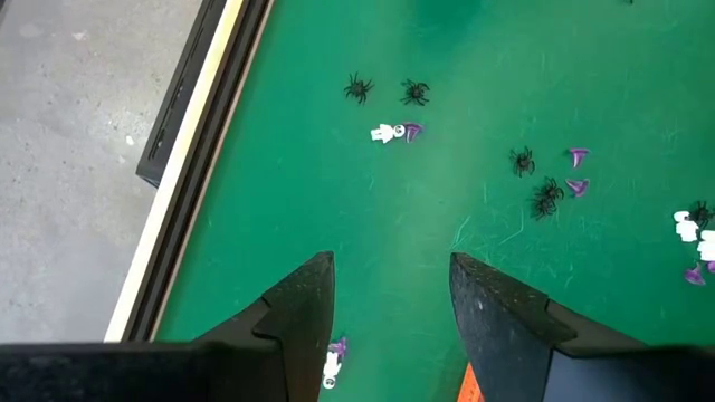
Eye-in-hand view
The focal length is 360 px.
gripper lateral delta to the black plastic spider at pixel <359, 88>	13 mm left
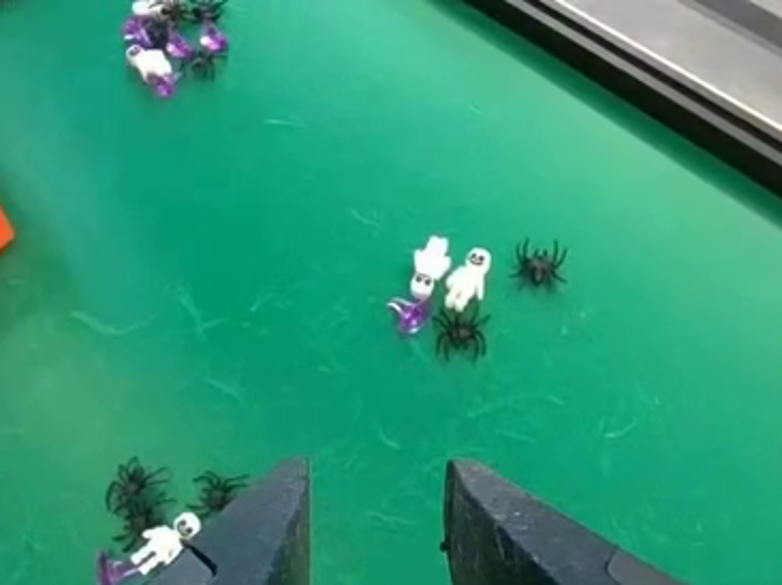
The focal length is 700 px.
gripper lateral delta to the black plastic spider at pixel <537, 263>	102 mm right
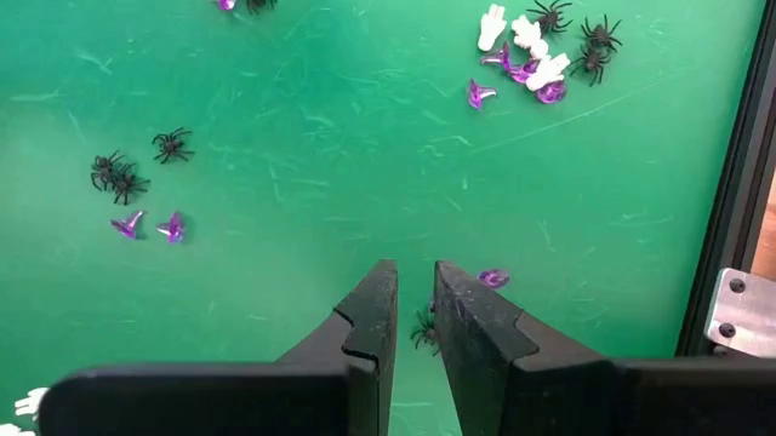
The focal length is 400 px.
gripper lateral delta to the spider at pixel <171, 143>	179 mm left
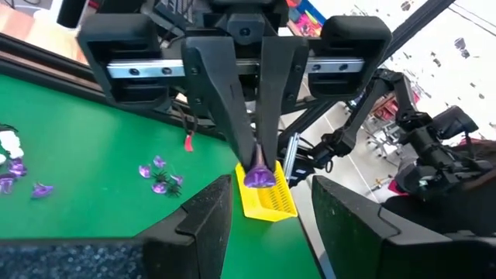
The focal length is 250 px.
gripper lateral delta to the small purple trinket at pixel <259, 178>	6 mm left
